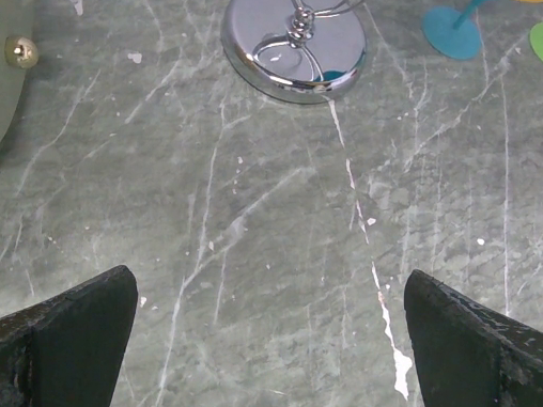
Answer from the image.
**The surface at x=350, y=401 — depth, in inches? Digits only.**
13.7

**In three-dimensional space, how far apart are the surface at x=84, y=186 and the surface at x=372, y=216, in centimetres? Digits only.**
24.4

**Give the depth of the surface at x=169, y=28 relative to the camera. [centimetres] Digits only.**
44.7

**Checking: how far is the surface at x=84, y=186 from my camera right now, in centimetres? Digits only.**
37.0

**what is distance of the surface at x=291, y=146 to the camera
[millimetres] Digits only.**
425

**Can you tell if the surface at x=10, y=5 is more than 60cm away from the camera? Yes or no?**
no

